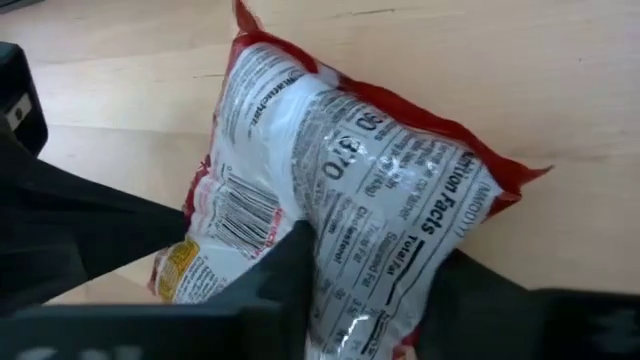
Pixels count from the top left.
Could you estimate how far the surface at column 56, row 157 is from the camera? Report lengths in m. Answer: 0.249
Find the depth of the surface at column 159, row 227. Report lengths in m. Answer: 0.129
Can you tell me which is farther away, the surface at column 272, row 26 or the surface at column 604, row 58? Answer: surface at column 272, row 26
